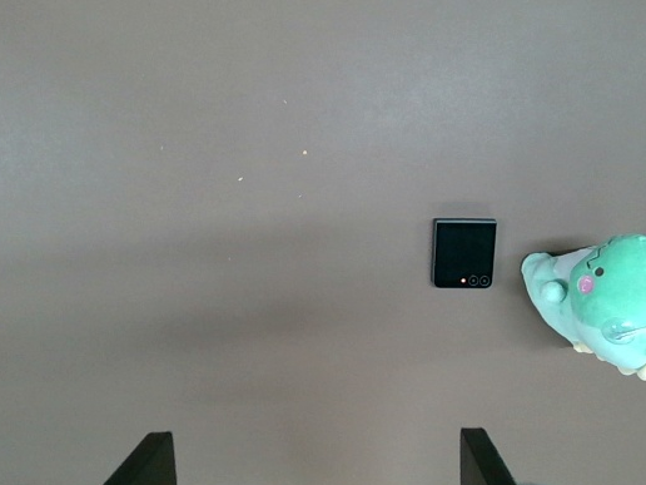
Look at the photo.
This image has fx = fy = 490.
What is the depth value of the surface at (249, 213)?
About 0.589 m.
Say the depth of the green plush dinosaur. Not visible? Then just say None.
Maybe 0.409 m.
For this image, determine the depth of the surface at (162, 303).
Around 0.617 m.
how far away is the small black phone from the camera in this shot
Not visible? Then just say None.
It's 0.568 m away.
